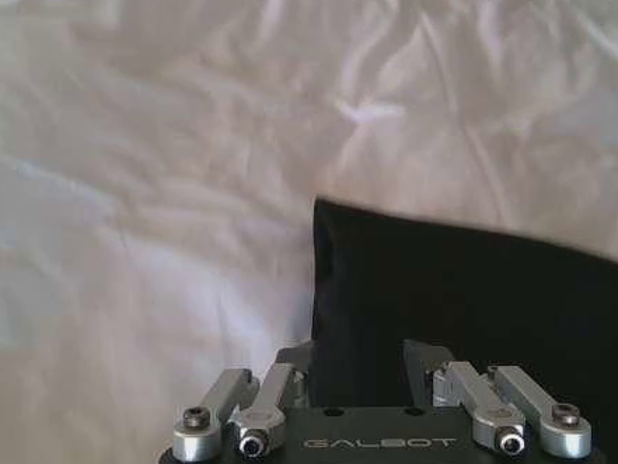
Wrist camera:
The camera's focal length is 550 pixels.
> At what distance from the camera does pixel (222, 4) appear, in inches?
Estimated at 25.1 inches.
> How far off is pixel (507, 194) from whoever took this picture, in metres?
Its depth is about 0.474 metres.
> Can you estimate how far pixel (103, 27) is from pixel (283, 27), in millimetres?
About 213 millimetres apart.
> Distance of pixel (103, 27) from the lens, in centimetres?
About 50.5 centimetres.
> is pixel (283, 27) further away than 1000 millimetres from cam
no
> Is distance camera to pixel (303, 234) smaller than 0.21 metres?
no
